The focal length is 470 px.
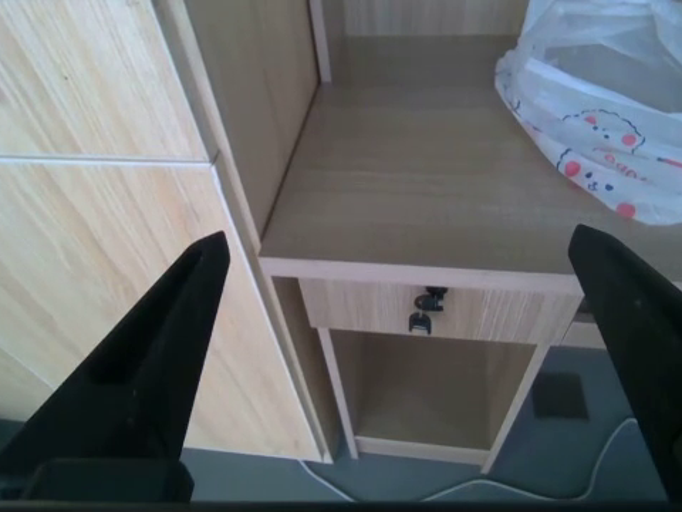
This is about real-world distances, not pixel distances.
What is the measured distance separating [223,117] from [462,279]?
245 millimetres

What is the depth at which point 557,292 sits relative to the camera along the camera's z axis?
1.372 ft

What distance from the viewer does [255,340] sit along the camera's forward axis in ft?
1.828

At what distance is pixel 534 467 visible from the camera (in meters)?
0.922

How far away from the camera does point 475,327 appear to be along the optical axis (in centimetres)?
50.4

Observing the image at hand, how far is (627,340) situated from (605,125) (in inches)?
15.23

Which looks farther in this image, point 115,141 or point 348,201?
point 348,201

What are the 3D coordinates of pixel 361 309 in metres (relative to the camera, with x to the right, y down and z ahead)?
(0.024, 0.057, 0.496)

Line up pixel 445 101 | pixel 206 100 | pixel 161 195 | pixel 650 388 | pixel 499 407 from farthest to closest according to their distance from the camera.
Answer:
1. pixel 499 407
2. pixel 445 101
3. pixel 161 195
4. pixel 206 100
5. pixel 650 388

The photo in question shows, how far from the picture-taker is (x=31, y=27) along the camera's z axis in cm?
29.6

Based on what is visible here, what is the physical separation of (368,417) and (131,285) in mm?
555

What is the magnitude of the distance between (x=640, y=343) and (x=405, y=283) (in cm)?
33.2

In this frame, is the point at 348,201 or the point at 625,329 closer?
the point at 625,329

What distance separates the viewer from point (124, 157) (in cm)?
36.7

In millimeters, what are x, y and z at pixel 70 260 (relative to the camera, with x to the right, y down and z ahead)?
(-276, 5, 481)

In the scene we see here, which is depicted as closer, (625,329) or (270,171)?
(625,329)

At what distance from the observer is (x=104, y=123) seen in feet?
1.131

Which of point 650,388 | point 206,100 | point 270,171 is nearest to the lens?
point 650,388

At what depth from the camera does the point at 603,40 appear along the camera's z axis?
22.23 inches

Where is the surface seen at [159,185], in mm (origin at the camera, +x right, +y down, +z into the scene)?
(-147, -57, 384)

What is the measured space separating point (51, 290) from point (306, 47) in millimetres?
407

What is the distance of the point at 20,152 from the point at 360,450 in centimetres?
79.1

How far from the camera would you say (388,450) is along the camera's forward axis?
91.6cm
